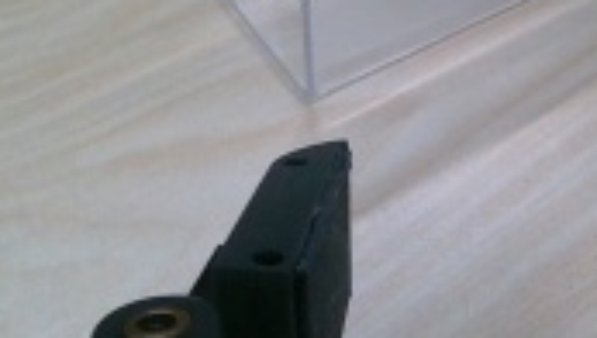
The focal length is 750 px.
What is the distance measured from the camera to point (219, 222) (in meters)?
0.159

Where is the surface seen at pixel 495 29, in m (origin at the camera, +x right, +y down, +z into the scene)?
(0.050, -0.036, 0.188)

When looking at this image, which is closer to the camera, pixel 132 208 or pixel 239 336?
pixel 239 336

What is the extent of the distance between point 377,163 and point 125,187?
5.3 cm

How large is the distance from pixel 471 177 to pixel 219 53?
68 millimetres

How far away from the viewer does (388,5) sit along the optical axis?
6.45 inches

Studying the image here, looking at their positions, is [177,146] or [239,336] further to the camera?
[177,146]

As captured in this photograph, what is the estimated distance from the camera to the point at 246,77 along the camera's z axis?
18.2cm

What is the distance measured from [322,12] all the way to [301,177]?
2.73 inches

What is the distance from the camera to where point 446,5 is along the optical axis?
17.5cm

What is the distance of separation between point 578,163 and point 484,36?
0.044 meters

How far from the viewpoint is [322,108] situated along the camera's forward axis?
175 millimetres

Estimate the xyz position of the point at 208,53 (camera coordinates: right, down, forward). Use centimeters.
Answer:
(-2.0, -2.7, 18.7)

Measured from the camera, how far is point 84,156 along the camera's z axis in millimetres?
170

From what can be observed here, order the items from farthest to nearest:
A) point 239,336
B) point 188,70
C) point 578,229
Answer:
point 188,70 > point 578,229 > point 239,336

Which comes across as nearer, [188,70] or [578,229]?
[578,229]

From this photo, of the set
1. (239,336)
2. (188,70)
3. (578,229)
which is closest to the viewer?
(239,336)

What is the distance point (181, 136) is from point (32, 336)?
5.1 centimetres

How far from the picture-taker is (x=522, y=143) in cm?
16.6

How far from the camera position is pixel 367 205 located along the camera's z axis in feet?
0.521

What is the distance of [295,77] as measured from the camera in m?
0.181

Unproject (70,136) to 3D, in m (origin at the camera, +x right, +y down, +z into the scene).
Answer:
(-0.048, -0.007, 0.174)

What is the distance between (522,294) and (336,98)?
6.4cm
